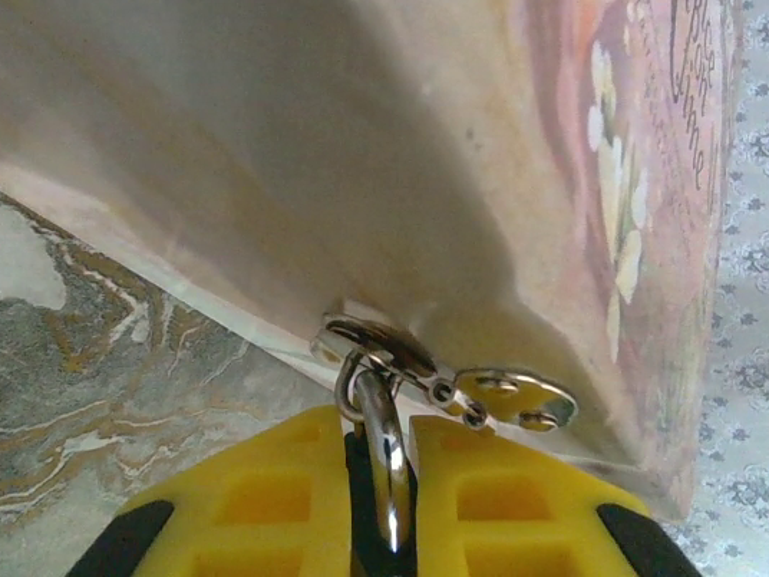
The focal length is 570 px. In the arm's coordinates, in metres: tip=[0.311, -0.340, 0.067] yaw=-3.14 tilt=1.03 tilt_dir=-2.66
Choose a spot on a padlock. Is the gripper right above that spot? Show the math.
Padlock: at (390, 477)
Going straight down, the gripper lands at: (191, 390)
Gap right in the image ≈ -0.019 m, ignoring height (the point only appears right of the landing spot because of the viewpoint)
Gap up in the image ≈ 0.006 m, ignoring height (the point only appears below the landing spot because of the viewpoint)
Image right, in the arm's axes = (cos(yaw), sin(yaw)) = (cos(-3.14), sin(-3.14)) = (-1.000, -0.002)
Image up, in the arm's axes = (-sin(yaw), cos(yaw)) = (0.002, -1.000)
Move = gap right × image right + gap up × image up = -0.019 × (-1.000, -0.002) + 0.006 × (0.002, -1.000) = (0.019, -0.006) m
New position = tip + move = (0.311, -0.340) + (0.019, -0.006) = (0.330, -0.346) m
Length of the move = √(0.019² + (-0.006)²) = 0.01992 m
Lined up (within 0.02 m)? 0.01992 < 0.02, so yes
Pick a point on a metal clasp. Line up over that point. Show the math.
Metal clasp: at (376, 345)
Going straight down, the gripper lands at: (191, 390)
Gap right in the image ≈ -0.006 m, ignoring height (the point only appears right of the landing spot because of the viewpoint)
Gap up in the image ≈ 0.018 m
Image right, in the arm's axes = (cos(yaw), sin(yaw)) = (cos(-3.14), sin(-3.14)) = (-1.000, -0.002)
Image up, in the arm's axes = (-sin(yaw), cos(yaw)) = (0.002, -1.000)
Move = gap right × image right + gap up × image up = -0.006 × (-1.000, -0.002) + 0.018 × (0.002, -1.000) = (0.006, -0.018) m
New position = tip + move = (0.311, -0.340) + (0.006, -0.018) = (0.317, -0.358) m
Length of the move = √(0.006² + (-0.018)²) = 0.019 m
Lined up already (within 0.02 m)? 0.019 < 0.02, so yes
